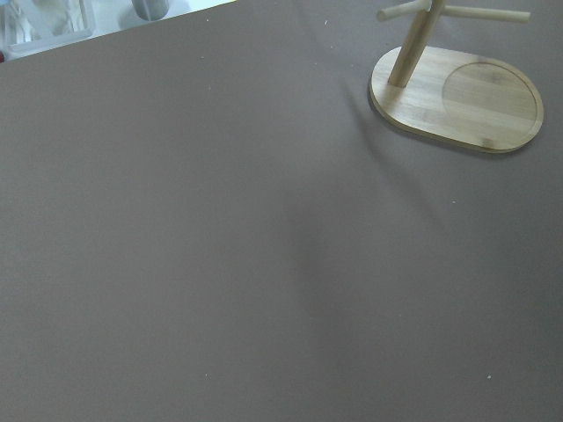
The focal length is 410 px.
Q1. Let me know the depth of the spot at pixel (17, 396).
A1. about 390 mm

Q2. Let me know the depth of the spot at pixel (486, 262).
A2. about 450 mm

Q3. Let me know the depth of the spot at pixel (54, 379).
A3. about 397 mm

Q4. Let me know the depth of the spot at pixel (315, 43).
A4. about 547 mm

